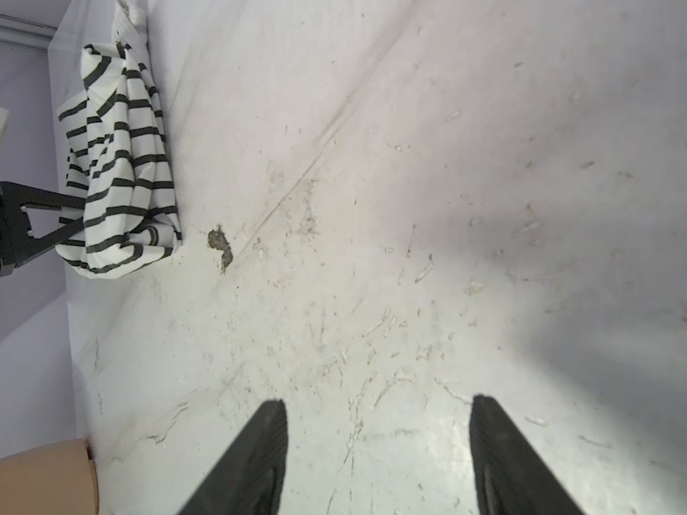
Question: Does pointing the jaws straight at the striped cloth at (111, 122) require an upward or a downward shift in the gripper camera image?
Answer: Move up in the image.

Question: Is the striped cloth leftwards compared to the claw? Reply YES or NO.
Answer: YES

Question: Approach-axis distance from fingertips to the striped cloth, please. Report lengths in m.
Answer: Estimated 0.224 m.

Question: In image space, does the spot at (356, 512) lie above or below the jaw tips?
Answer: In the shot, the spot at (356, 512) is below the jaw tips.

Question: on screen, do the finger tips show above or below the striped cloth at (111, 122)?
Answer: The finger tips appear below the striped cloth at (111, 122) in the image.

